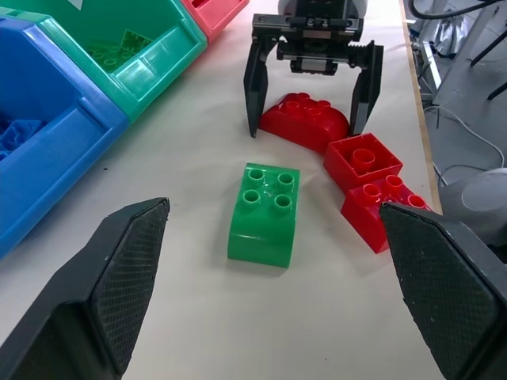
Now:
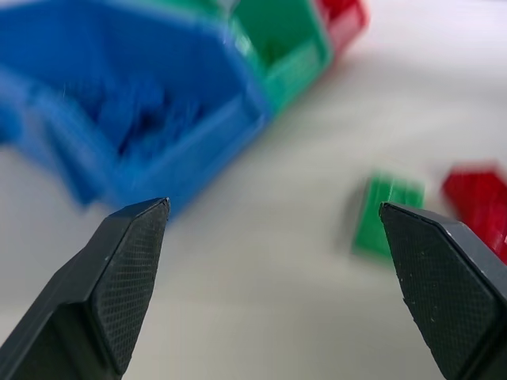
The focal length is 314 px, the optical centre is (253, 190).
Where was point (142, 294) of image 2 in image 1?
on the gripper
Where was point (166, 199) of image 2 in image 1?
on the gripper
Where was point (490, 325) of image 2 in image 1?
on the gripper
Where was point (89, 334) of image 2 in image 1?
on the gripper
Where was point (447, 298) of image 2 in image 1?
on the gripper
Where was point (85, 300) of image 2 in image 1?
on the gripper
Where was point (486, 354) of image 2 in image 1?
on the gripper
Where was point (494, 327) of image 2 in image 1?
on the gripper
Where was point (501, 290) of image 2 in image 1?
on the gripper
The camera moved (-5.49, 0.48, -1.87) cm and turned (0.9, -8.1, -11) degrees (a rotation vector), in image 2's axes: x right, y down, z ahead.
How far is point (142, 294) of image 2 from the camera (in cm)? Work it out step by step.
In image 1: it moves with the camera, so can't triangulate
Depth: about 7.7 cm
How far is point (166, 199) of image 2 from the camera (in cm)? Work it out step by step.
In image 1: it moves with the camera, so can't triangulate
Depth: about 10.2 cm
